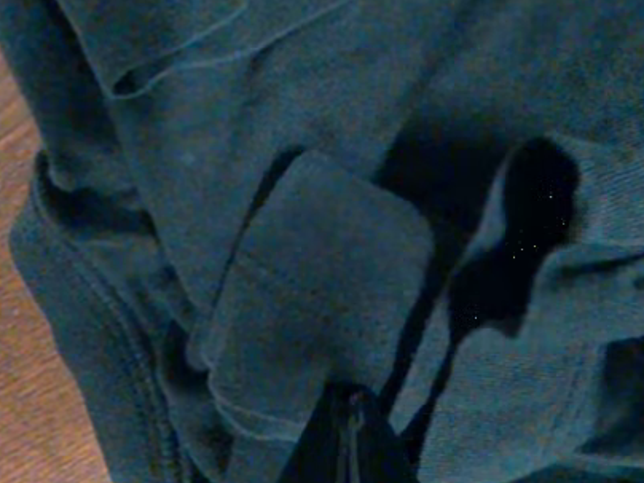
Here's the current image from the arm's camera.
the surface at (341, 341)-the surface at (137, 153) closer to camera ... The surface at (341, 341)
